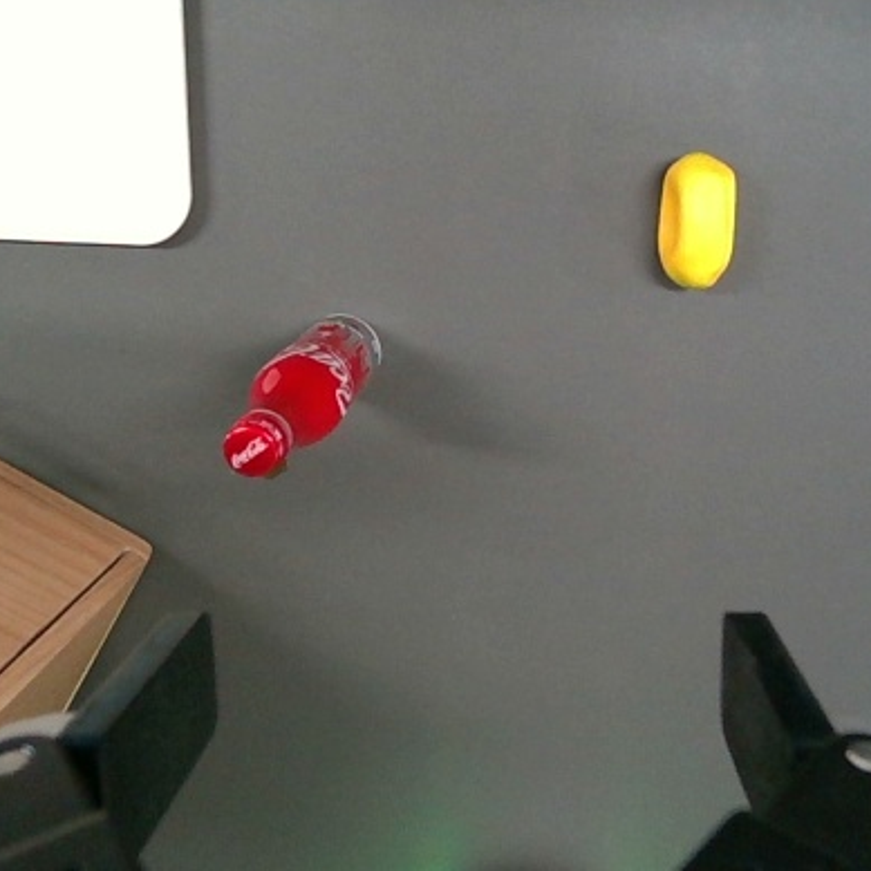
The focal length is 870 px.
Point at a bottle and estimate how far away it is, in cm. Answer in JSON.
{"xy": [305, 388], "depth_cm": 46.4}
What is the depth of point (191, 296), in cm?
57.9
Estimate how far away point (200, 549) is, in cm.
62.3
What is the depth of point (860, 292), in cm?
56.8
